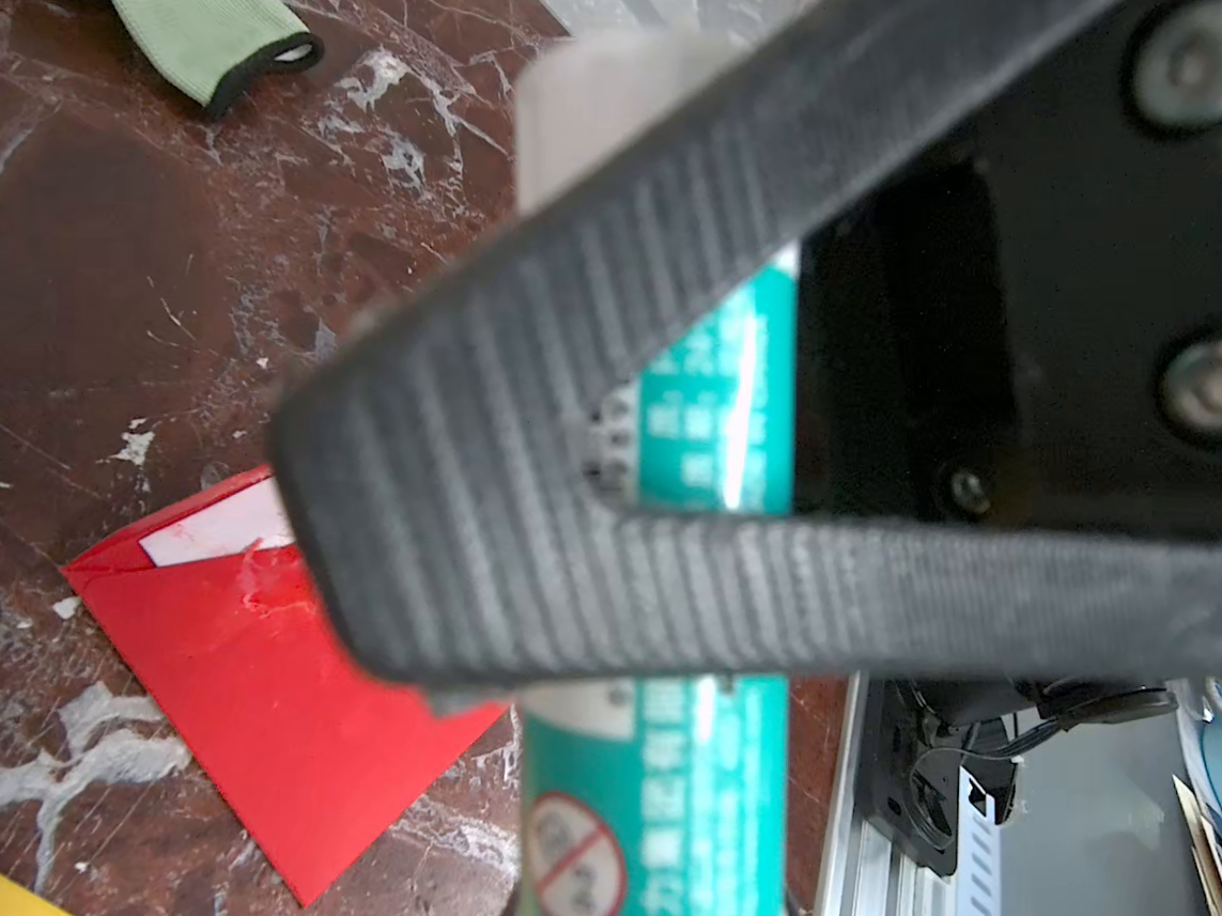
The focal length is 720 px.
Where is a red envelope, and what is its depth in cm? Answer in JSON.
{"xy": [325, 749], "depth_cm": 21.9}
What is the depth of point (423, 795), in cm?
23.4
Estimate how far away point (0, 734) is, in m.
0.177
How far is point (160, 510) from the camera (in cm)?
21.8
